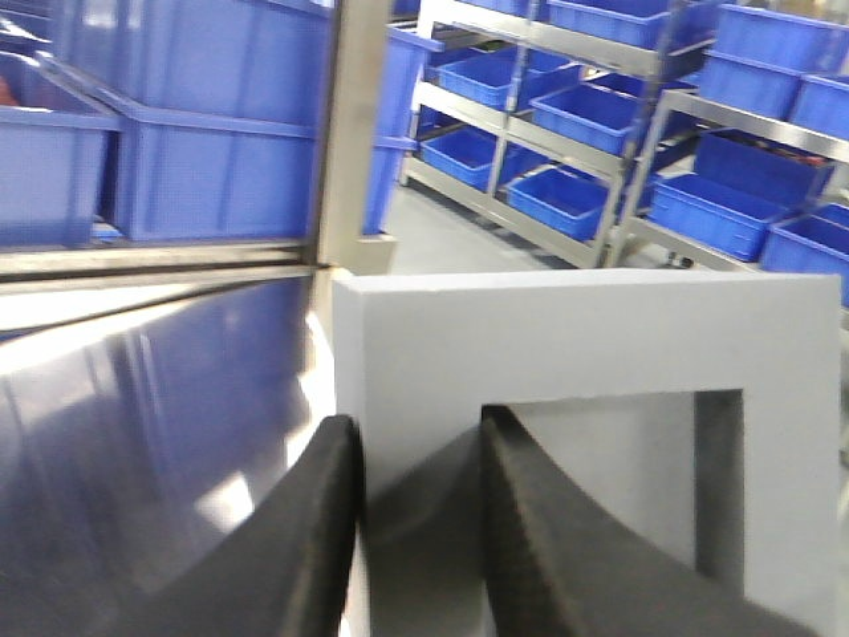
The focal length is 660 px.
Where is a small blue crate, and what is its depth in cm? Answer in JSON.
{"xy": [820, 109], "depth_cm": 212.1}
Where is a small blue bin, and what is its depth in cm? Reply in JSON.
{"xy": [567, 202], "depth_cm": 318.0}
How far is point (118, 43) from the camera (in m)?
0.795
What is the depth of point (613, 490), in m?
0.133
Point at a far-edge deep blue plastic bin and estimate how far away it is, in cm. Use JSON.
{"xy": [730, 219], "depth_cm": 241.0}
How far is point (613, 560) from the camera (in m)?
0.073
